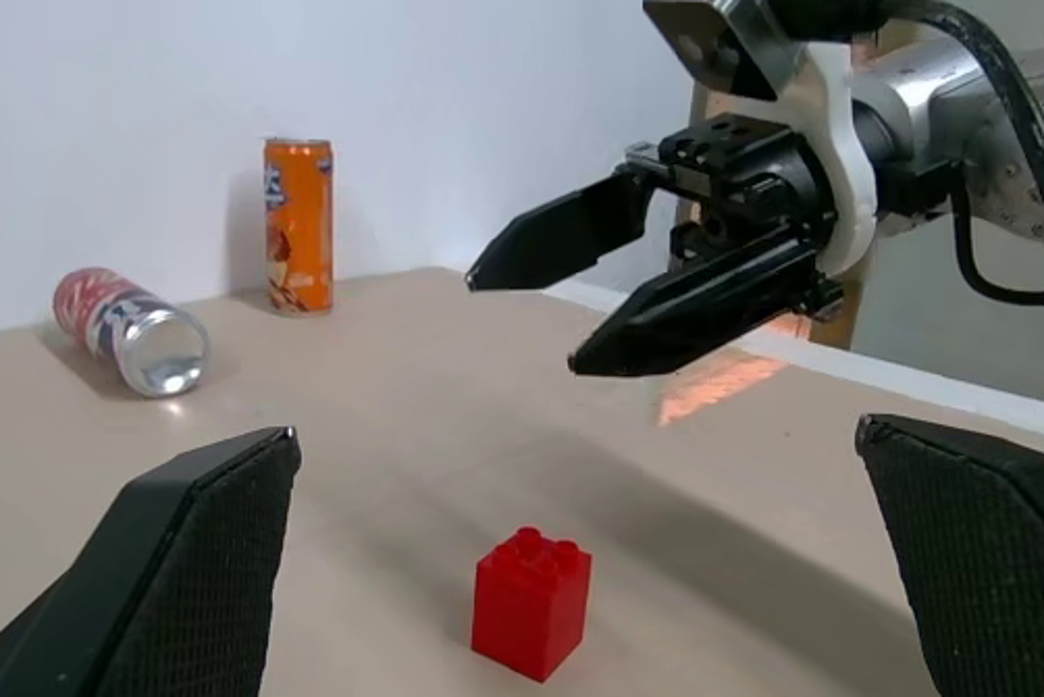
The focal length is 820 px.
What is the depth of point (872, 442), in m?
0.100
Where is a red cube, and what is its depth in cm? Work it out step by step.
Pixel: (531, 602)
Opposite edges: (522, 673), (538, 530)
Size in the image = √((538 - 522)² + (673 - 530)²) = 144 px
True size ≈ 5.2 cm
Depth = focal length × true size / size in the image = 820 × 5.2 / 144 = 29.6 cm
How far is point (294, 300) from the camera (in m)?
0.699
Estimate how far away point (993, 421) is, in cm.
60.4
